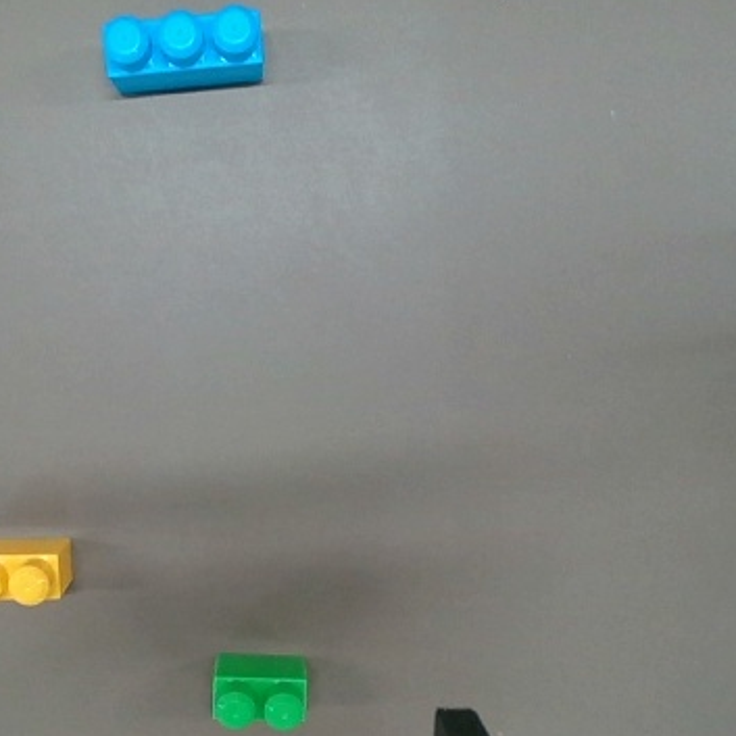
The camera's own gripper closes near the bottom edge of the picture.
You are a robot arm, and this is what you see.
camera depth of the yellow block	51.6 cm
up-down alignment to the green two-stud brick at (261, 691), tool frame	14.9 cm down
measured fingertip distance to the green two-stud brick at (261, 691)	38.9 cm
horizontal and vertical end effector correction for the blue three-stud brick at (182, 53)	3.0 cm to the left / 24.9 cm up
